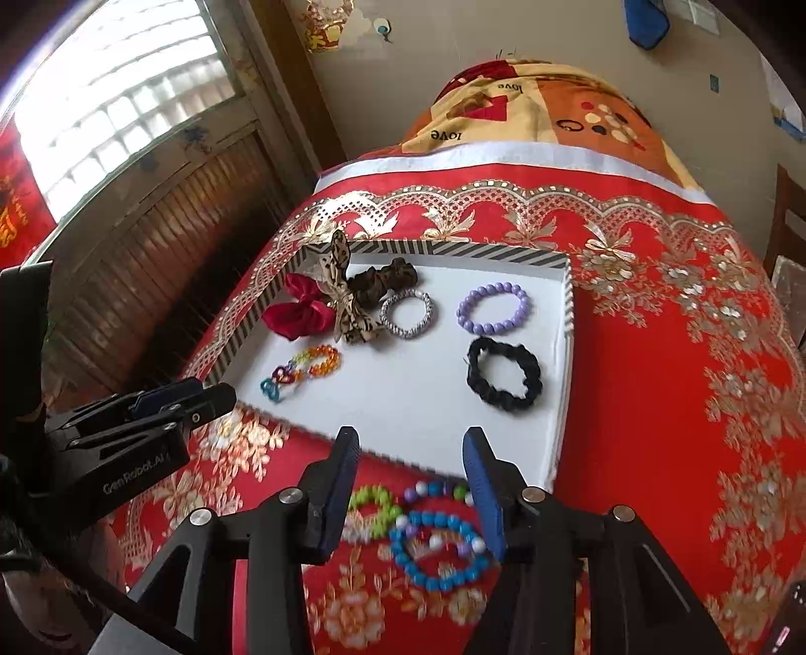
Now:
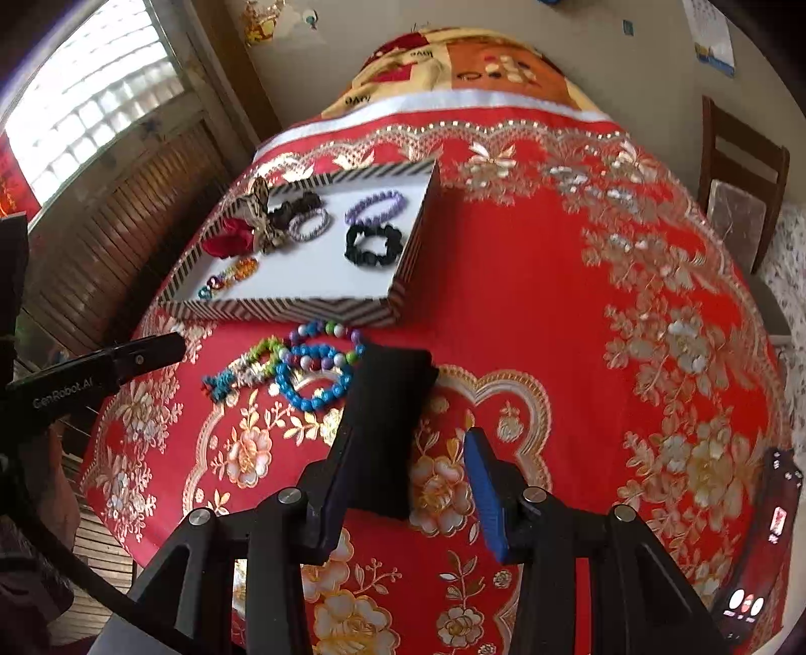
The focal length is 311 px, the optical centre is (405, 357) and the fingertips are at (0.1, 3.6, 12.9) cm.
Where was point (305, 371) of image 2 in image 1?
[431, 547]
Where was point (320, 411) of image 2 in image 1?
[449, 591]
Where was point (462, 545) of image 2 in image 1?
out of view
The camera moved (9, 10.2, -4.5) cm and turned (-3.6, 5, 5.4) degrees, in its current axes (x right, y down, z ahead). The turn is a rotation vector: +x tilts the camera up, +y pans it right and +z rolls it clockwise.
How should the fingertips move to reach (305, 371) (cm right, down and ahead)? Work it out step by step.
In image 1: (431, 547)
Lens distortion: too large to triangulate
Depth by eye ≈ 24.2 cm
Right of the camera ≈ -8.1 cm
Down from the camera ≈ 1.1 cm
Offset = (right, down, depth) - fingertips = (-8.1, 1.1, 24.2) - (0.1, 3.6, 12.9) = (-8.2, -2.5, 11.3) cm
Would the fingertips close on that exact spot? no
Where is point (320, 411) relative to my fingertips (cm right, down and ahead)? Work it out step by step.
In image 1: (449, 591)
Lens distortion: too large to triangulate
Depth by eye ≈ 22.0 cm
Right of the camera ≈ -6.2 cm
Down from the camera ≈ 3.9 cm
Offset = (right, down, depth) - fingertips = (-6.2, 3.9, 22.0) - (0.1, 3.6, 12.9) = (-6.3, 0.3, 9.1) cm
Would the fingertips close on that exact spot? no
